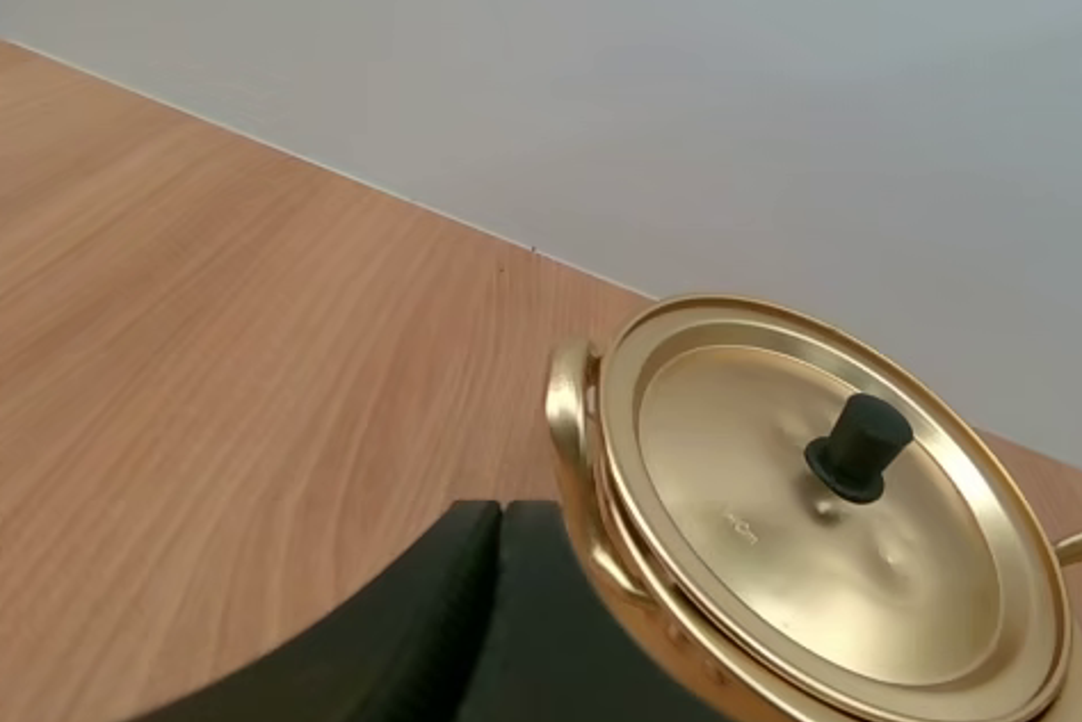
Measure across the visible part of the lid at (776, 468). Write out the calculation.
Physical size ≈ 15.6 cm
Opposite edges: (623, 337), (1049, 703)
Apparent size = √((1049 − 623)² + (703 − 337)²) = 562 px
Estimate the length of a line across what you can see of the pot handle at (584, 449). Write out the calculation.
Physical size ≈ 7.3 cm
Opposite edges: (562, 344), (614, 592)
Apparent size = √((614 − 562)² + (592 − 344)²) = 253 px
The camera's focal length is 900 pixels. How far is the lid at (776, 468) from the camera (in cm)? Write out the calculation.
Distance = focal length × physical size ÷ apparent size = 900 × 15.6 ÷ 562 = 25.0 cm
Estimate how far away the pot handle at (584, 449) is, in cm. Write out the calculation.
Distance = focal length × physical size ÷ apparent size = 900 × 7.3 ÷ 253 = 26.0 cm
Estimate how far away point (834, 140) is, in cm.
44.9
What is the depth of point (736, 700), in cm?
22.1
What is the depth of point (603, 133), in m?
0.46
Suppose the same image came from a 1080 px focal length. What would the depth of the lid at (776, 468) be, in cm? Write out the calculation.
Distance = focal length × physical size ÷ apparent size = 1080 × 15.6 ÷ 562 = 30.0 cm
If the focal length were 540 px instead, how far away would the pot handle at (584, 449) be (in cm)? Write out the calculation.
Distance = focal length × physical size ÷ apparent size = 540 × 7.3 ÷ 253 = 15.6 cm
